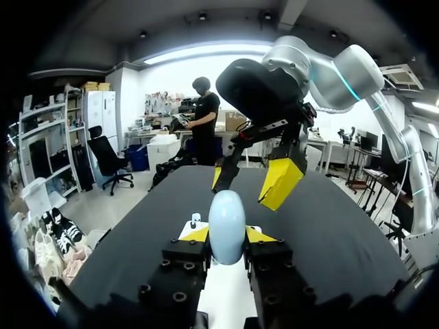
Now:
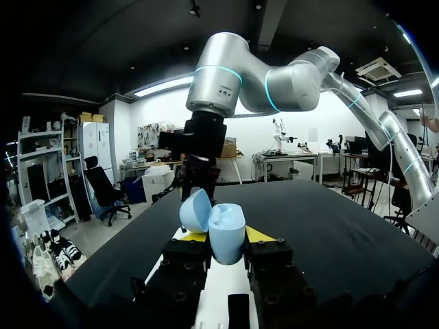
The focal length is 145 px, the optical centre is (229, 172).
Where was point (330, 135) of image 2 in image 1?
[343, 125]
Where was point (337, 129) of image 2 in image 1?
[350, 121]
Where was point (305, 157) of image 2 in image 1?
[315, 142]
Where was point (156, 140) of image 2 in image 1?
[164, 107]
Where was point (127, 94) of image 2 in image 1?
[136, 62]
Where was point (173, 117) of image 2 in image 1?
[183, 86]
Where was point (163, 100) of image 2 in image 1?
[174, 68]
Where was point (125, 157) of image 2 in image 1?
[130, 125]
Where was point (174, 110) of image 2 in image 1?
[185, 78]
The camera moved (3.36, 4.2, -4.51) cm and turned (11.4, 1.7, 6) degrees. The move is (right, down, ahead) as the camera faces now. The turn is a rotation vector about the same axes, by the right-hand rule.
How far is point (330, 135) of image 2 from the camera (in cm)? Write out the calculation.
Same point in image 1: (343, 125)
Lens distortion: too large to triangulate
Depth ~ 277.4 cm
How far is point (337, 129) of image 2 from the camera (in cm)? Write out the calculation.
Same point in image 1: (350, 121)
Lens distortion: too large to triangulate
Depth ~ 273.6 cm
